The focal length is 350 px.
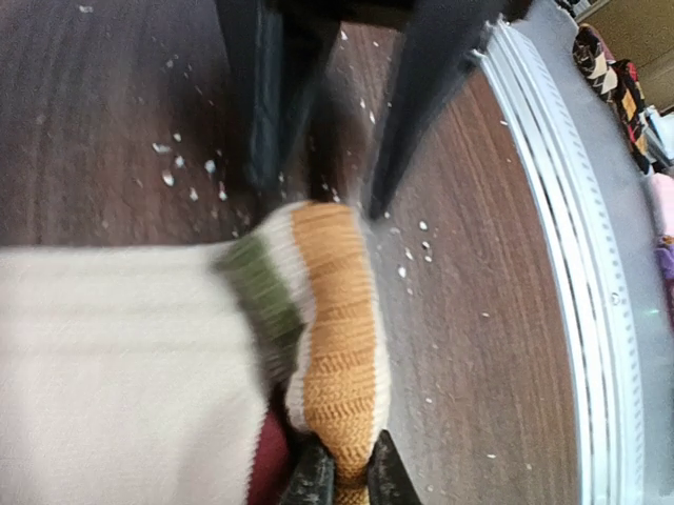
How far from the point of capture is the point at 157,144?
0.10m

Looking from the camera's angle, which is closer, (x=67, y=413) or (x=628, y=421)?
(x=67, y=413)

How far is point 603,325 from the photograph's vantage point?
209mm

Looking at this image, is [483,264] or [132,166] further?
[483,264]

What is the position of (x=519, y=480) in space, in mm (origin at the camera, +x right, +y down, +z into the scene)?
(85, 107, 138)

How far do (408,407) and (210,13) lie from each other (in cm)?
18.4

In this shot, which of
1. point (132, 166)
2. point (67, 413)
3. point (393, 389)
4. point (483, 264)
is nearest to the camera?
point (67, 413)

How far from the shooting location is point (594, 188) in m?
0.26

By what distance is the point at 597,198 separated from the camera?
254mm

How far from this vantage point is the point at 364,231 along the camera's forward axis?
5.14 inches

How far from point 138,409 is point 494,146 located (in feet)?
0.70

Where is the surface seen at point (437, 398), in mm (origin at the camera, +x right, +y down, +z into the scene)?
(35, 52, 127)

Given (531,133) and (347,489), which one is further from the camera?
(531,133)

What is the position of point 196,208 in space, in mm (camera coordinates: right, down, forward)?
(-47, -17, 103)

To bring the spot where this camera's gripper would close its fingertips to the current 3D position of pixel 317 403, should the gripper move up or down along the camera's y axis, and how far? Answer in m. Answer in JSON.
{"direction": "up", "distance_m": 0.021}

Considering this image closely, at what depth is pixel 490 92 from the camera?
21.3 centimetres

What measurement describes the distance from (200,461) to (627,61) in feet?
2.29

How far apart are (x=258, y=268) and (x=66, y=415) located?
0.224 ft

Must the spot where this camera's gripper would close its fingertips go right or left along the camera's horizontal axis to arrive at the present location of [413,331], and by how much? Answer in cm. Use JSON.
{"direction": "right", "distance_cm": 2.4}

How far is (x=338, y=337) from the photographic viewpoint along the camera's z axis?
7.9 centimetres

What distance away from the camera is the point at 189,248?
9.9 cm

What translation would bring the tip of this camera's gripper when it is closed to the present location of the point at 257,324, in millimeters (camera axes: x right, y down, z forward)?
(-26, -36, 4)

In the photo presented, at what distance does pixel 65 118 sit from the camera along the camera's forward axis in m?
0.09

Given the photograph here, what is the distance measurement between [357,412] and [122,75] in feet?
0.44

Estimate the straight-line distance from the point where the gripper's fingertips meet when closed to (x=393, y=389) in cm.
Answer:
3.1

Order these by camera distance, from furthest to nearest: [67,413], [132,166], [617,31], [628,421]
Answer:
[617,31], [628,421], [132,166], [67,413]

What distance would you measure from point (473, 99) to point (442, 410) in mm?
180
